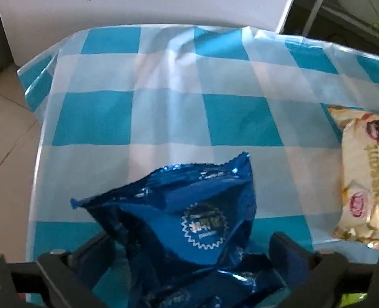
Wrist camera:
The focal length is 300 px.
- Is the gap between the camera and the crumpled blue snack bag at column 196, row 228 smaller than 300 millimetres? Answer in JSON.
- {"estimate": true}
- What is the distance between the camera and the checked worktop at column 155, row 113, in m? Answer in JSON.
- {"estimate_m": 0.218}
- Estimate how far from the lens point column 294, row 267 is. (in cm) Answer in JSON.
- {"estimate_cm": 10.7}
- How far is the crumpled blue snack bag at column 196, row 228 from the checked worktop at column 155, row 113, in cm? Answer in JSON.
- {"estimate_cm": 12.0}
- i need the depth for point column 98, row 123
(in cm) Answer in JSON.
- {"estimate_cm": 20.6}
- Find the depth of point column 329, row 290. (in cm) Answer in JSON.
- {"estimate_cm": 7.0}
